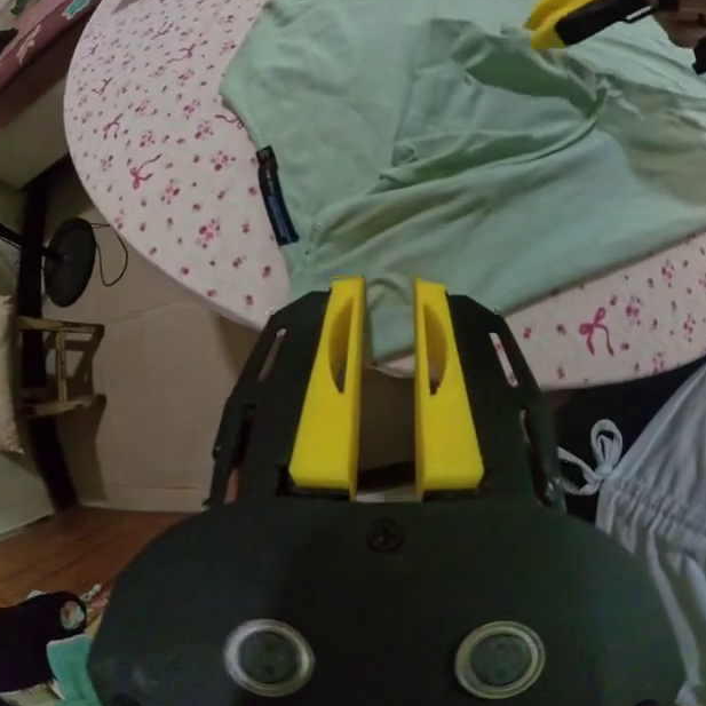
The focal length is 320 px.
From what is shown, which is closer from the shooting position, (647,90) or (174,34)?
(647,90)

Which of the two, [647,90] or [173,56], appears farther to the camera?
[173,56]

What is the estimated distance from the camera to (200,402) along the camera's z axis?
1163mm

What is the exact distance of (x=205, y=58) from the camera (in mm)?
214

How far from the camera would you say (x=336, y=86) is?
0.198 meters

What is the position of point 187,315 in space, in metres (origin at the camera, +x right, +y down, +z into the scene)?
(-0.643, -0.122, 1.158)

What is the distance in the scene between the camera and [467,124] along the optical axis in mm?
189

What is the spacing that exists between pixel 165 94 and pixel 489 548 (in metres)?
0.391

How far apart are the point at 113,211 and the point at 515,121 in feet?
1.157

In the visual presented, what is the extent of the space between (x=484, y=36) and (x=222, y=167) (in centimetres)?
24.7

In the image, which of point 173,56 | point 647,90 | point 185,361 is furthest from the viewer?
point 185,361

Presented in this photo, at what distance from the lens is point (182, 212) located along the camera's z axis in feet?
0.711

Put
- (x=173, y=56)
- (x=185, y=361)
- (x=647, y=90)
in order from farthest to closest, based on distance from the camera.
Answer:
(x=185, y=361) → (x=173, y=56) → (x=647, y=90)

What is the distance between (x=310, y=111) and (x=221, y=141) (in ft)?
0.256

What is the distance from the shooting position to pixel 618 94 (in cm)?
16.6

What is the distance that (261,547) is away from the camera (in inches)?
2.09

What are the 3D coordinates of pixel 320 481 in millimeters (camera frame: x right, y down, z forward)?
(-7, 28, 68)

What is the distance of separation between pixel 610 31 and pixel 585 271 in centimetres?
32.7

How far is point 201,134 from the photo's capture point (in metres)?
0.214

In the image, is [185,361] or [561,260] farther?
[185,361]

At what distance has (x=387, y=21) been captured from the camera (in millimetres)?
190

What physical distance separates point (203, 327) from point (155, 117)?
3.320 ft

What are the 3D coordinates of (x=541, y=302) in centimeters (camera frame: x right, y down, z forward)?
(12.6, -3.0, 19.0)
